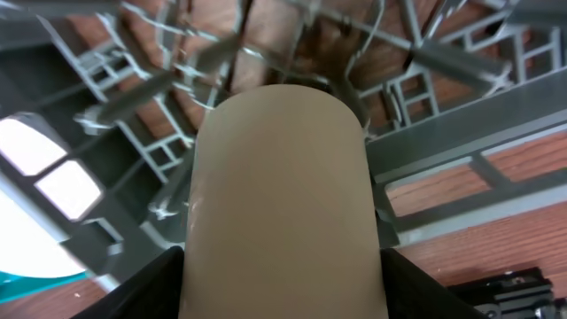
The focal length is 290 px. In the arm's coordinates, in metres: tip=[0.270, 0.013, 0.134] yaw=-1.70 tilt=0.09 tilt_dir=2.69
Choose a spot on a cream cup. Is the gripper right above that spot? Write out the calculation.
Cream cup: at (279, 204)
Where the gripper would land: (286, 119)
Offset right in the image ≈ -0.001 m
Offset up in the image ≈ 0.027 m (measured in the arm's xy plane; from this camera angle, the point appears below the landing spot)
Image right, in the arm's axes = (cos(yaw), sin(yaw)) = (cos(-1.70), sin(-1.70)) = (-0.129, -0.992)
Image up, in the arm's axes = (-sin(yaw), cos(yaw)) = (0.992, -0.129)
Move = offset right × image right + offset up × image up = -0.001 × (-0.129, -0.992) + 0.027 × (0.992, -0.129) = (0.027, -0.002) m
Target = tip + move = (0.270, 0.013) + (0.027, -0.002) = (0.297, 0.011) m
Distance to move = √(0.027² + (-0.002)²) = 0.027 m
Lined up (within 0.02 m)? 0.027 ≥ 0.02, so no
